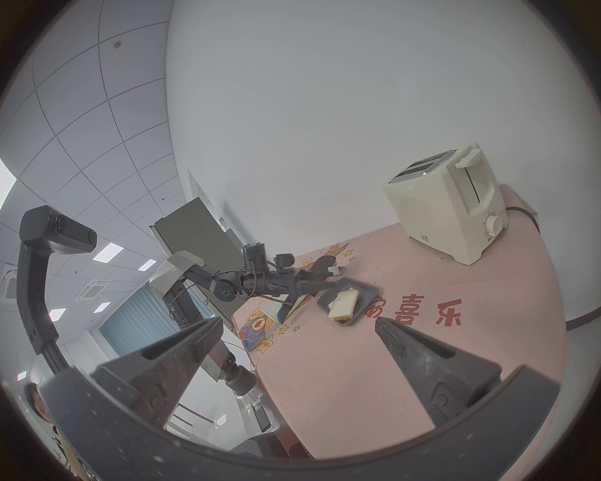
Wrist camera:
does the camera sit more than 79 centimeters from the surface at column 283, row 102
nope
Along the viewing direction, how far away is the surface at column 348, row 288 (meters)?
0.394 meters
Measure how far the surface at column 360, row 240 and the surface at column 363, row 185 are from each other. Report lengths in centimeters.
21.2 centimeters
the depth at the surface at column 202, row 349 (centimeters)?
7.1 centimeters
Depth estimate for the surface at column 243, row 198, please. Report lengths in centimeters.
113.9 centimeters
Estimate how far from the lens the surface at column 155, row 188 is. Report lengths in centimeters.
201.9 centimeters
